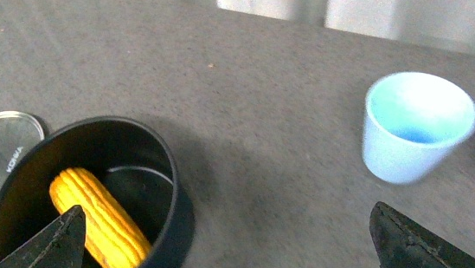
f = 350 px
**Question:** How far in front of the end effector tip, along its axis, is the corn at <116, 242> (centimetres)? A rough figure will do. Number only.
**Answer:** 14

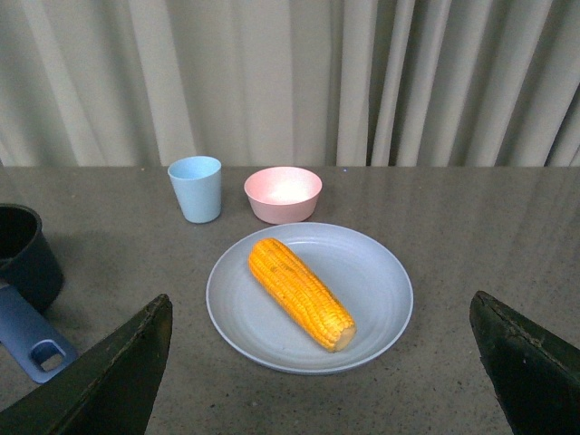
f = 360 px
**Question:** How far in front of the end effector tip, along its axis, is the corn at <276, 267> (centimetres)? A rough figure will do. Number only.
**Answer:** 24

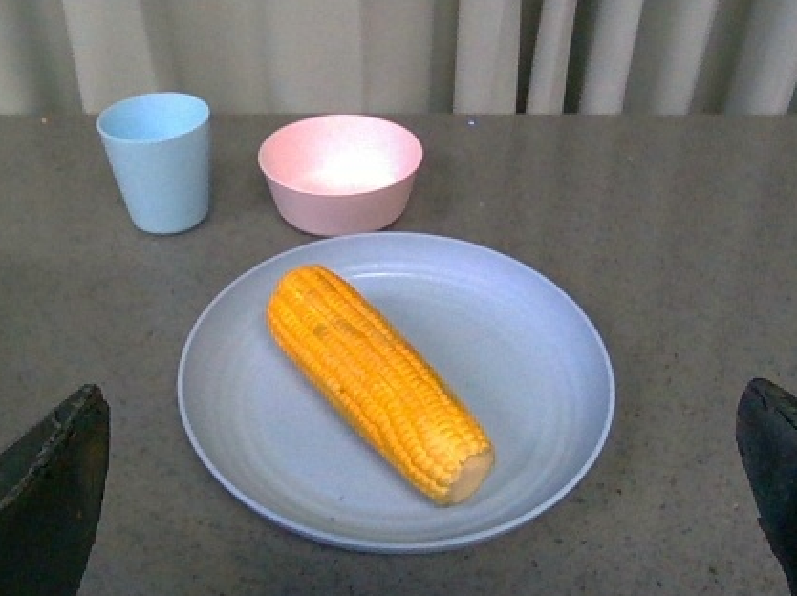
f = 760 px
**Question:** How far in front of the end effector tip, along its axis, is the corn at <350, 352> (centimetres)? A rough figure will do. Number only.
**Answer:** 22

